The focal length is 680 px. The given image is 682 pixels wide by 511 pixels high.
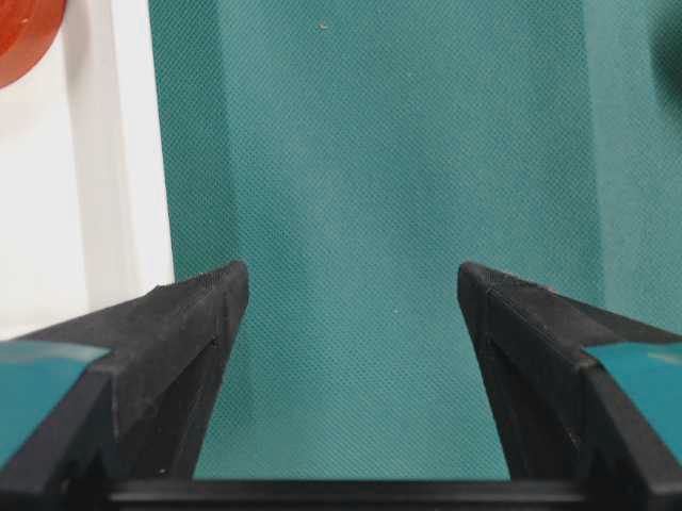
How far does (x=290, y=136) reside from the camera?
0.746 feet

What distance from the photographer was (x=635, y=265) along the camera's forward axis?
0.733ft

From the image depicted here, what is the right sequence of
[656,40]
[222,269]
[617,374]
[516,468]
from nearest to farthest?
[617,374], [516,468], [222,269], [656,40]

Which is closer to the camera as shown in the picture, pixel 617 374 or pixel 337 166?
pixel 617 374

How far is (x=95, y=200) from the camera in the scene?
0.743ft

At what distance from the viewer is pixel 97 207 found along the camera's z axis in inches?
8.92

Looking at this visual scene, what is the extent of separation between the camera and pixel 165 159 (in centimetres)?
22.8

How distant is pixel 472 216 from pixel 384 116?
4.4 centimetres

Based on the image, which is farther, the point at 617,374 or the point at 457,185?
the point at 457,185

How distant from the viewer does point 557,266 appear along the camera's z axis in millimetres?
224

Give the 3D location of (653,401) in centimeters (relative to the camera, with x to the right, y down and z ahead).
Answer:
(4.2, 2.0, 8.8)

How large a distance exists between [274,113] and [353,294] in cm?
6.6

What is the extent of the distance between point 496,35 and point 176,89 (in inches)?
4.26

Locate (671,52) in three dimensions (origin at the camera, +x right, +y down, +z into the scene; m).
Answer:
(0.113, -0.066, 0.222)

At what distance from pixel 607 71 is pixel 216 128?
0.13 metres

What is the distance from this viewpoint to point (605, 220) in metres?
0.22

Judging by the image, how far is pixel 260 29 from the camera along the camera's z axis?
8.96 inches

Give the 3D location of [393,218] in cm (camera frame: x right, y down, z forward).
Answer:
(2.1, -1.1, 22.6)

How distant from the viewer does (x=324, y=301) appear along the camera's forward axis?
22.7 cm

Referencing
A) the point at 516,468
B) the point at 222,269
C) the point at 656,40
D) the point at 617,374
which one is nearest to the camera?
the point at 617,374

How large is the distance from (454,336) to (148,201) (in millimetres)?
108

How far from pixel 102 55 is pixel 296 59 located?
64 mm
